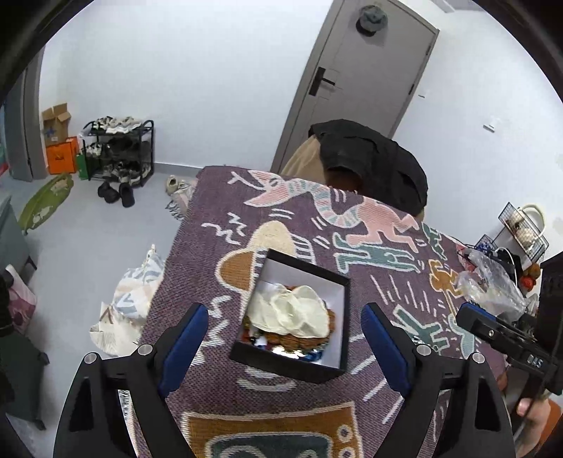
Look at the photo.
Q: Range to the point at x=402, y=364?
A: 62 millimetres.
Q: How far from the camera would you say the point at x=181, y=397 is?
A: 147 millimetres.
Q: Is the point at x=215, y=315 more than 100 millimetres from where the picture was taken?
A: Yes.
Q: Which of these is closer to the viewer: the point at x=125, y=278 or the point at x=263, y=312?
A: The point at x=263, y=312.
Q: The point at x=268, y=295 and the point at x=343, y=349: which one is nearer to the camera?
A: The point at x=343, y=349.
